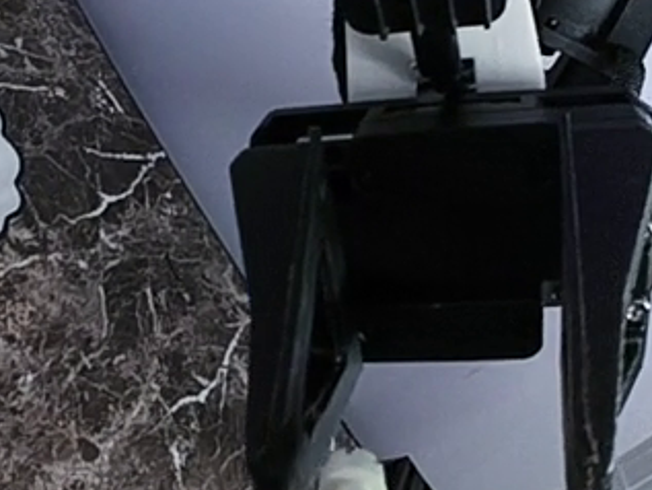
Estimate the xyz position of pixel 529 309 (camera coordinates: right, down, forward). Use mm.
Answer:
(52, 17, 176)

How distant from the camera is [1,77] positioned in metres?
0.50

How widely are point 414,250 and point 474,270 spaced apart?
16mm

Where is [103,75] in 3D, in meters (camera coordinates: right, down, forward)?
(-0.213, -0.158, 0.637)

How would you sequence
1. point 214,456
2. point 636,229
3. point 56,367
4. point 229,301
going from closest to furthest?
point 636,229
point 56,367
point 214,456
point 229,301

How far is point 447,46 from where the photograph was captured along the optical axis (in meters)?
0.16

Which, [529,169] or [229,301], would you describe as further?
[229,301]

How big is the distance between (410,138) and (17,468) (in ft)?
1.01

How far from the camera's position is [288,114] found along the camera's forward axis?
182 millimetres

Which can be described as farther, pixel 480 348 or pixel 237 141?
pixel 237 141

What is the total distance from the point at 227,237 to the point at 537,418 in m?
0.38

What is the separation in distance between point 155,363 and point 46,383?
108 mm

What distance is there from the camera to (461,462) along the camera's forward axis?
0.76 meters

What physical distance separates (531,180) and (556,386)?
1.962ft

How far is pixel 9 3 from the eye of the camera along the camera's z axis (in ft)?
1.80

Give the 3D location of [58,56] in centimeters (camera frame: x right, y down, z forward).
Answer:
(-23.9, -16.3, 58.2)

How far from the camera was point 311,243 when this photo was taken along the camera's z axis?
147 millimetres

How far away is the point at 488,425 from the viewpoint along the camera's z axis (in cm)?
73.3

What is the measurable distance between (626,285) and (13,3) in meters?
0.59

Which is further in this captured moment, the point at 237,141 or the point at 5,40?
the point at 237,141

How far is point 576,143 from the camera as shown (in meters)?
0.14

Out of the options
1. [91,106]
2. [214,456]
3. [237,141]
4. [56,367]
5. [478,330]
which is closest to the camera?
[478,330]

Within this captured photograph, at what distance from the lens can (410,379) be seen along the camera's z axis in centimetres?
74.2
